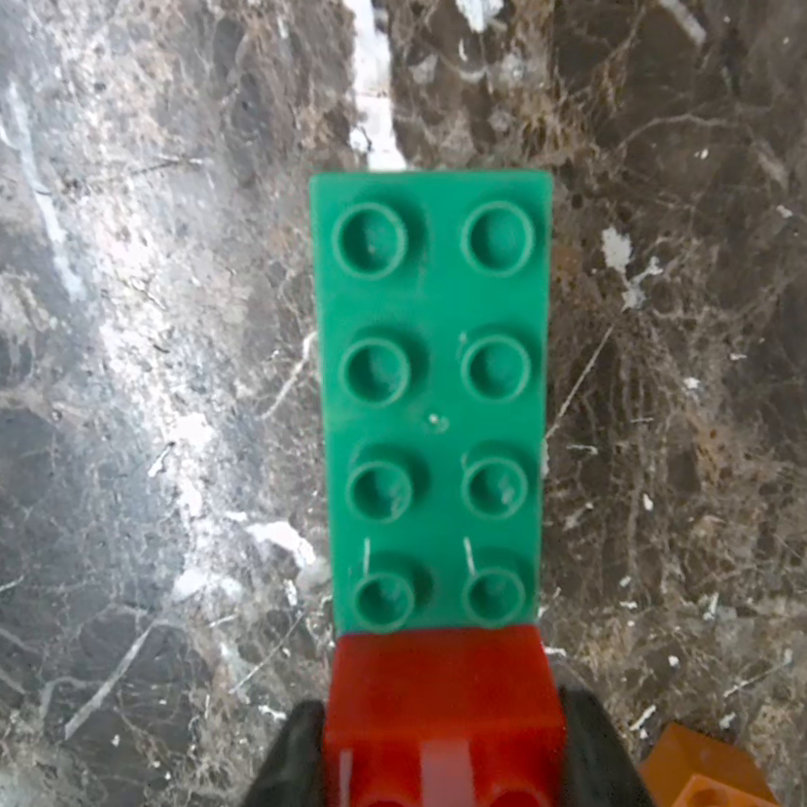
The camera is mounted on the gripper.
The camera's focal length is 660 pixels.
(1) Suppose the image is a map with north at the bottom. Is the square orange studded plastic brick @ column 716, row 799 north of the green brick @ column 431, row 249?
Solution: yes
(2) To nest the square orange studded plastic brick @ column 716, row 799 onto the green brick @ column 431, row 249, which horizontal direction must the square orange studded plastic brick @ column 716, row 799 move as the camera sees it: left or right?
Solution: left
(3) From the camera's view, can you rule out the square orange studded plastic brick @ column 716, row 799 being to the left of the green brick @ column 431, row 249?
Solution: yes
(4) Would the square orange studded plastic brick @ column 716, row 799 need a longer hook than the green brick @ column 431, row 249 to pull it in to the camera?
Solution: yes
